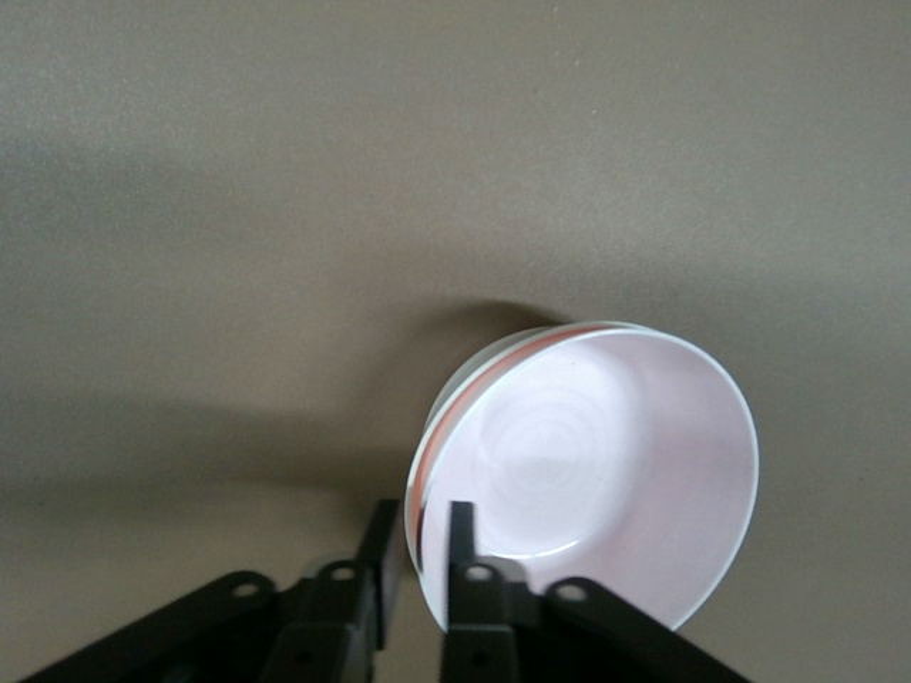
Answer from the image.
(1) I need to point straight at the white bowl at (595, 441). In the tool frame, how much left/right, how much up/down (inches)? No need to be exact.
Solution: Move 2in right and 1in up.
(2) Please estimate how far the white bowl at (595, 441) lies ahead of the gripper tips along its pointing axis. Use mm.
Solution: That'd be 33mm.
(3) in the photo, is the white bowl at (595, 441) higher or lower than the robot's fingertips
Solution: In the photo, the white bowl at (595, 441) appears higher than the robot's fingertips.
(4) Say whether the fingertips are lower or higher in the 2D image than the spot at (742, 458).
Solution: The fingertips are lower in the 2D image.
